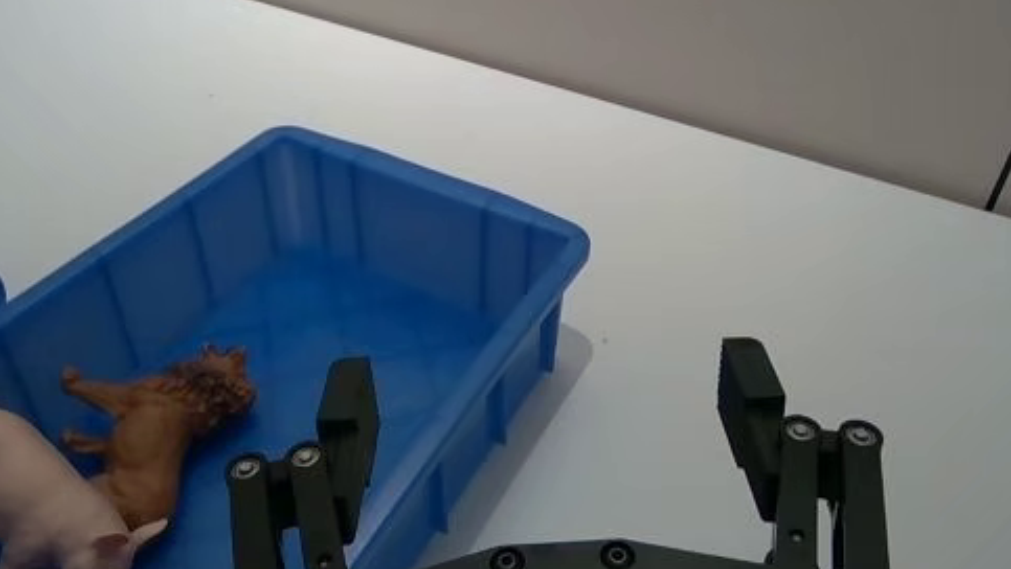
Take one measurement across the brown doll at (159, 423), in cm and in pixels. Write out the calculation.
Real size ~ 5.4 cm
Opposite edges: (151, 374), (174, 510)
Size in the image = sqrt((174 - 151)**2 + (510 - 374)**2) = 138 px
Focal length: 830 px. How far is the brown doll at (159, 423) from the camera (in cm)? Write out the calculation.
Distance from the camera = focal length * real size / size in the image = 830 * 5.4 / 138 = 32.5 cm
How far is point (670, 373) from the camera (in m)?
0.389
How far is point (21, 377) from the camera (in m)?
0.312
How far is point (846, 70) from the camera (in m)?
0.506
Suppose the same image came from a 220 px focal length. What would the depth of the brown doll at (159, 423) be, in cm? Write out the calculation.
Distance from the camera = focal length * real size / size in the image = 220 * 5.4 / 138 = 8.6 cm
